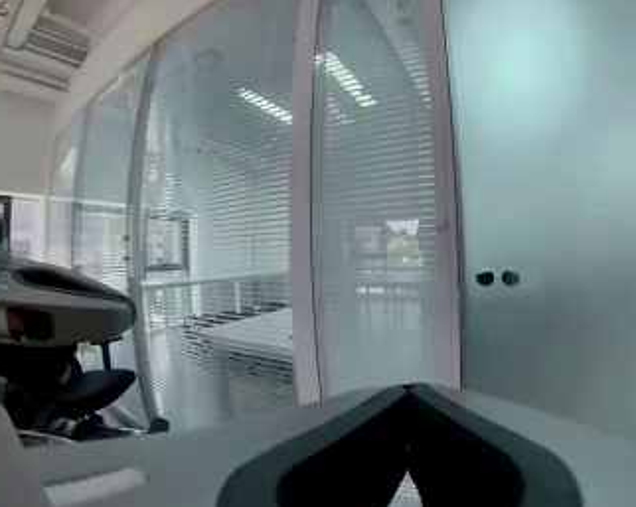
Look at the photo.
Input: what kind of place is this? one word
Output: office
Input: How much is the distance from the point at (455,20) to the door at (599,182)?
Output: 59.6 cm
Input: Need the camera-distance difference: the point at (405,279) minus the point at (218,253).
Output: -36.7 cm
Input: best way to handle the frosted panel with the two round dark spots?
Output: gently, avoid hard contact
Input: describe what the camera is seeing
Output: A wide-angle indoor view of glass partitions with blinds, a frosted panel on the right, a dark chair on the left and dark gripper fingers at the bottom.
